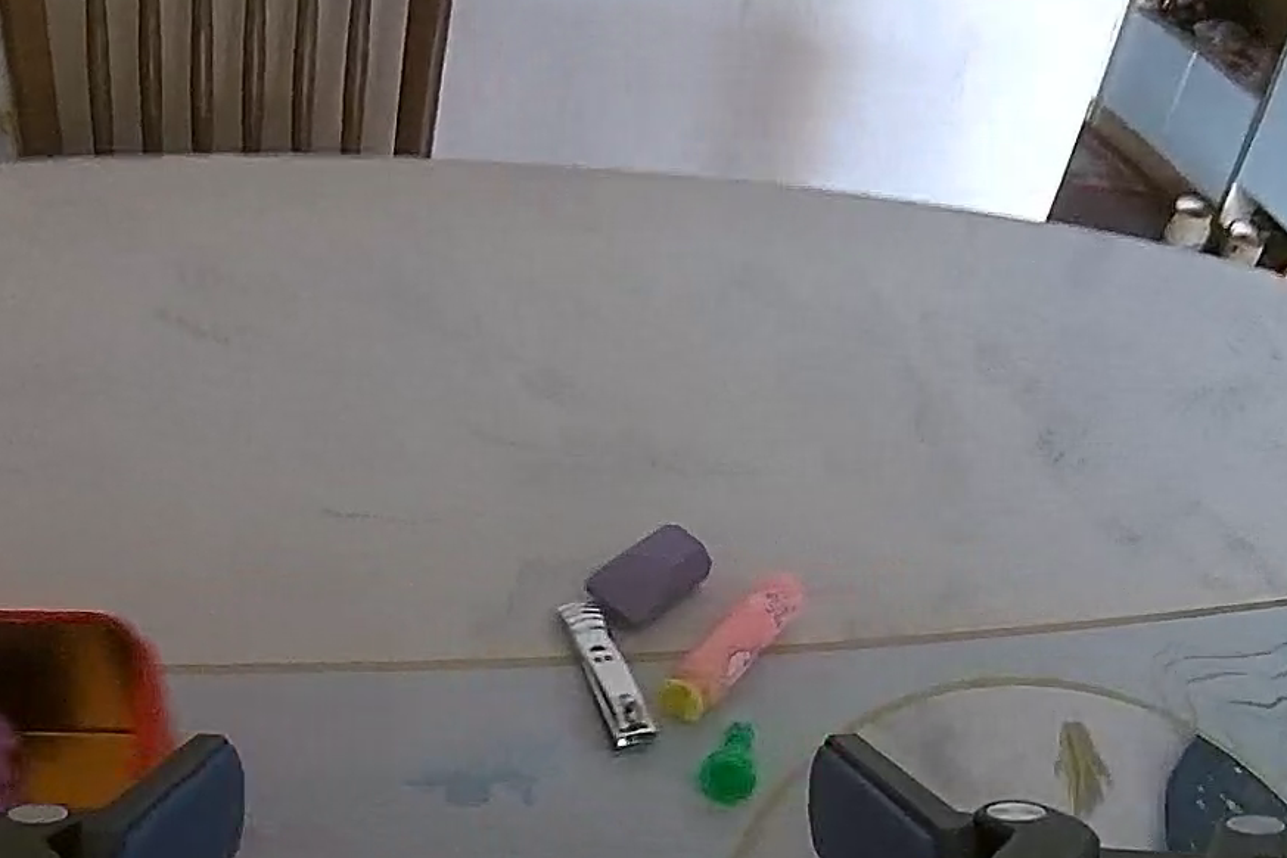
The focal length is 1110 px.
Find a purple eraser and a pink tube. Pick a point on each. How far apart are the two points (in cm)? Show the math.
Purple eraser: pixel (667, 560), depth ≈ 34.3 cm
Pink tube: pixel (706, 674), depth ≈ 31.5 cm
Gap in the image plane ≈ 3.2 cm
Depth gap = 34.3 − 31.5 = 2.8 cm
Distance = √(gap in the image plane² + depth gap²) = √(3.2² + 2.8²) = 4.3 cm
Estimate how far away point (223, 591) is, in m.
0.332
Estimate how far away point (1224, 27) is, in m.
2.332
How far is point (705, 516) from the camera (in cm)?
38.1
